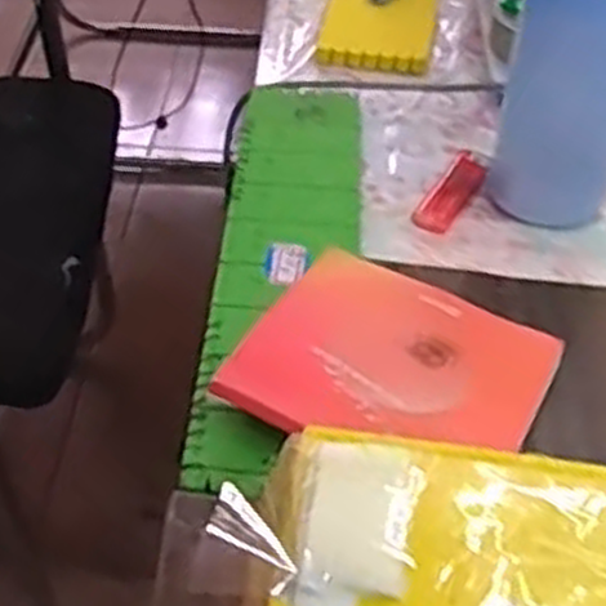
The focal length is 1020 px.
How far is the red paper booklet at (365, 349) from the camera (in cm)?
46.1
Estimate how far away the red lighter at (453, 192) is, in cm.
60.0
